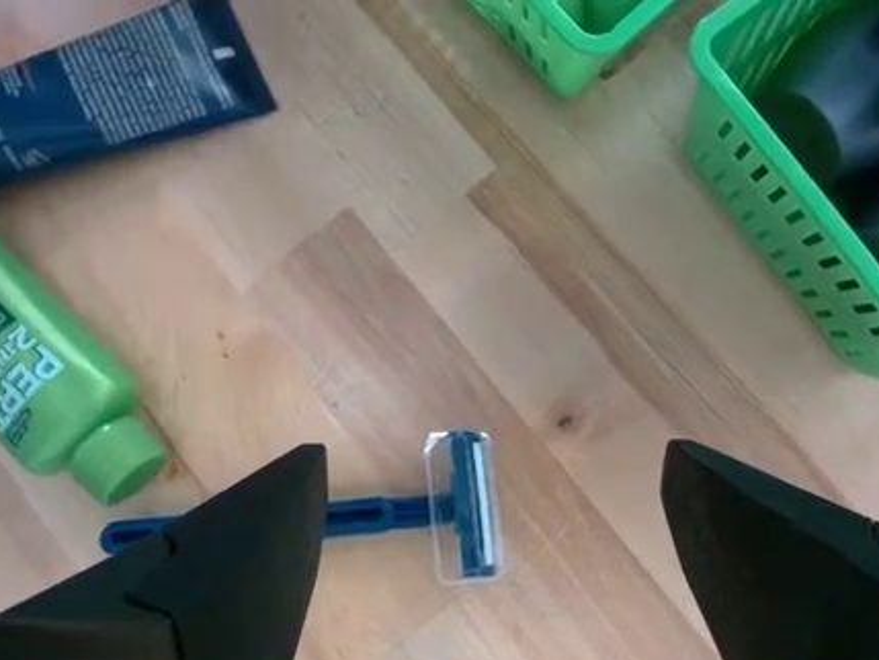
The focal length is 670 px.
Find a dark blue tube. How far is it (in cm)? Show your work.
Position in the image: (152, 80)
Edges: (62, 48), (94, 158)
Size in the image = sqrt((94 - 62)**2 + (158 - 48)**2) = 115 px
Physical size ~ 3.5 cm
Depth = focal length * physical size / size in the image = 670 * 3.5 / 115 = 20.4 cm
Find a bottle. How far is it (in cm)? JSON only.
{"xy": [33, 376], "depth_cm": 18.1}
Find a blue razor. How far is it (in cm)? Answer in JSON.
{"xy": [457, 509], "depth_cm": 18.8}
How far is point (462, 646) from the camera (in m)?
0.198
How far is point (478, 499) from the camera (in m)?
0.187
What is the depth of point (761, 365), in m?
0.202
